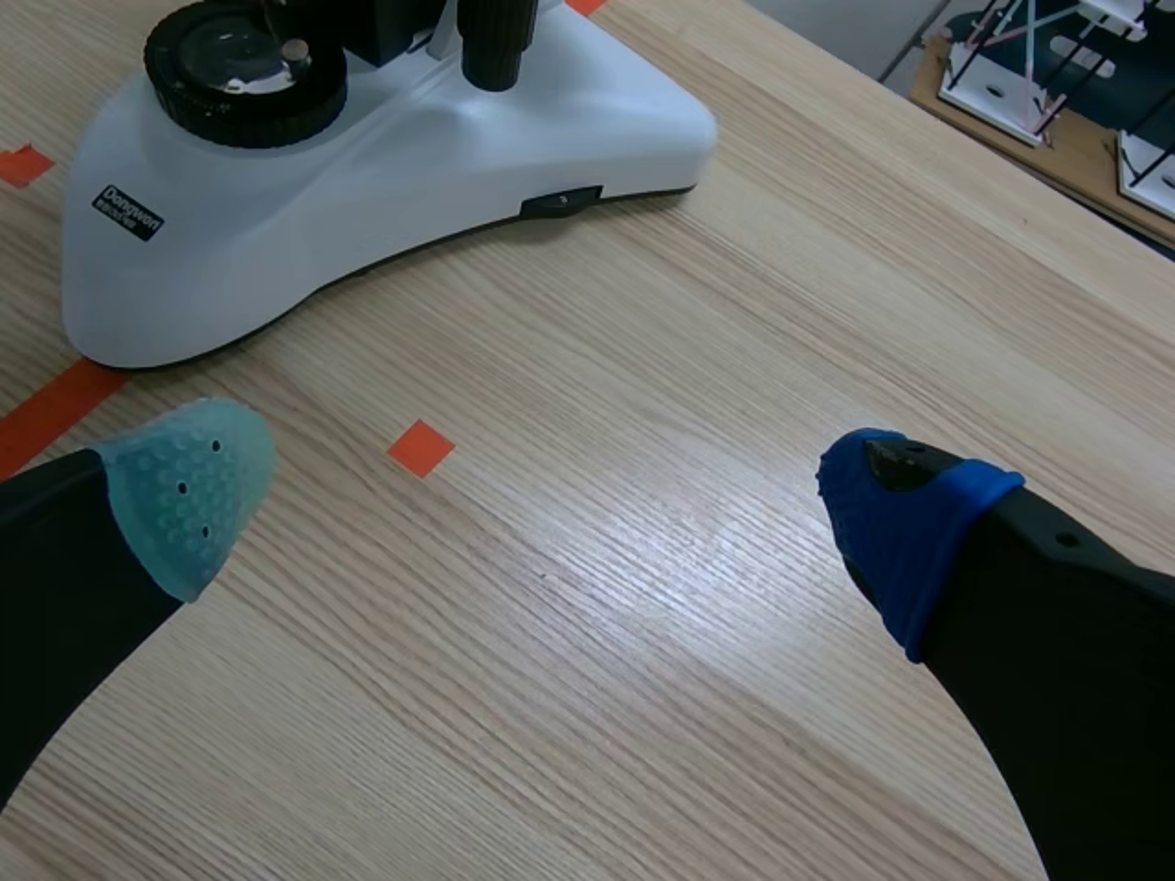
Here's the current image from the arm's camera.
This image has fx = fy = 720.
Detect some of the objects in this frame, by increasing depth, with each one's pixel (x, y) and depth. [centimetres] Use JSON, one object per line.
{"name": "white microscope", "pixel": [263, 155], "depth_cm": 24.3}
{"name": "orange tape piece", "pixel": [61, 402], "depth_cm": 26.2}
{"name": "orange tape piece", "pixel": [421, 448], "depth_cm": 28.7}
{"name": "orange tape piece", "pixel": [21, 167], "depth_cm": 30.1}
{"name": "white metal stand", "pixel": [990, 92], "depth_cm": 104.2}

